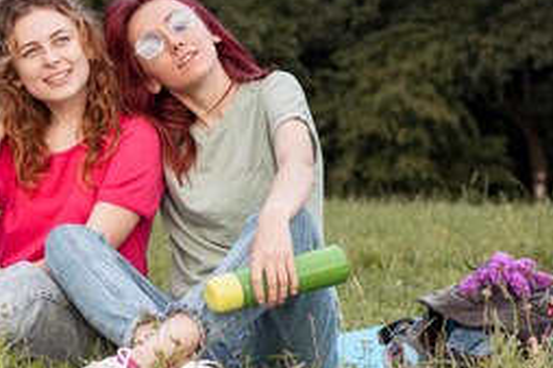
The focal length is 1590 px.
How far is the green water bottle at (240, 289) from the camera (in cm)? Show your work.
Edge pixels: (203, 299), (349, 261)
True size ≈ 38.1 cm
Size in pixels = √((349 − 203)² + (299 − 261)²) = 151 px
Distance = focal length × true size / size in pixels = 1590 × 38.1 / 151 = 401.2 cm
